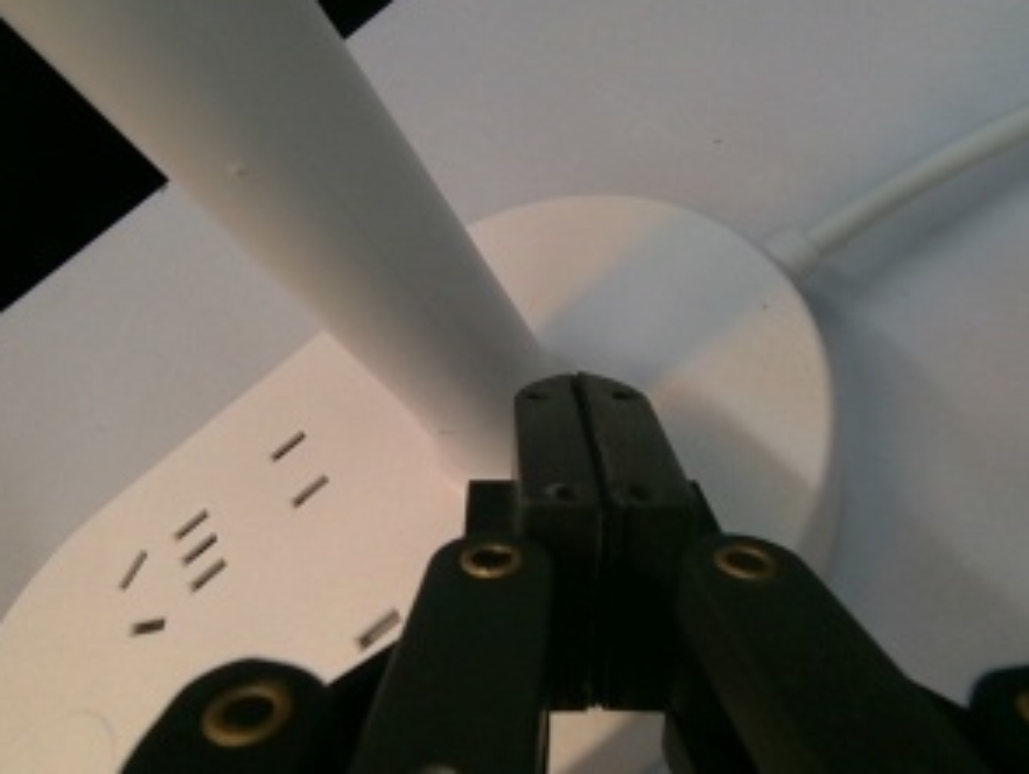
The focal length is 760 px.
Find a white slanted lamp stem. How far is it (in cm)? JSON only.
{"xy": [201, 50], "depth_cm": 6.3}
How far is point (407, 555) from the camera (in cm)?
12.5
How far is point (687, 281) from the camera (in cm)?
13.3
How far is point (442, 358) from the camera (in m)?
0.10
